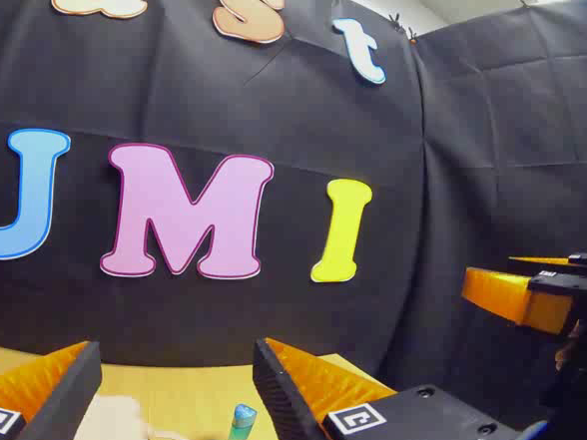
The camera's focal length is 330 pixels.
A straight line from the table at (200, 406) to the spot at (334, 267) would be 0.490 m long.
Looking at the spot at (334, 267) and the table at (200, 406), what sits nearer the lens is the table at (200, 406).
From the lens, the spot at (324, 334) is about 0.848 m away.
